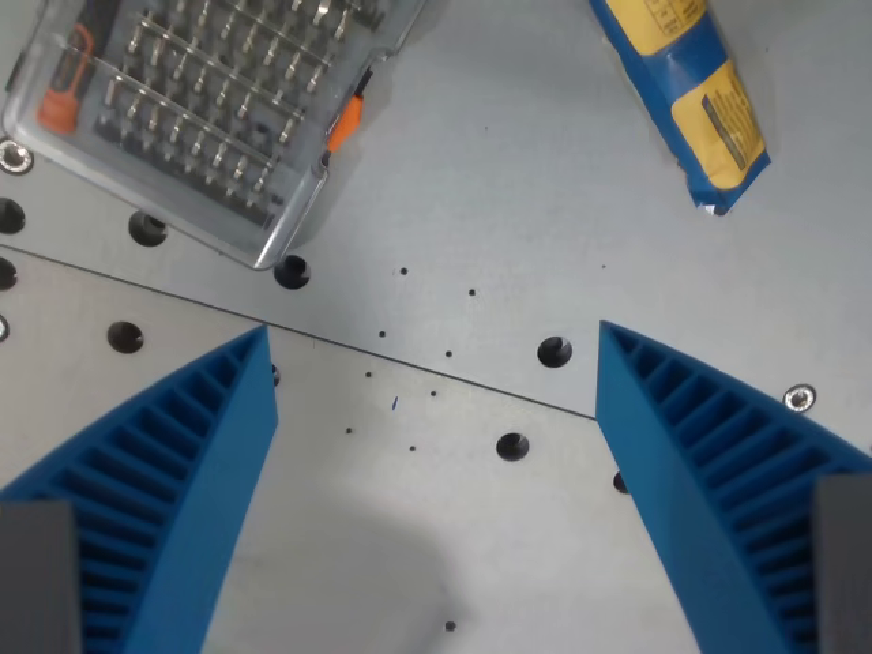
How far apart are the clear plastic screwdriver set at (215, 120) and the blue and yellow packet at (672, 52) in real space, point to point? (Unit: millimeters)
195
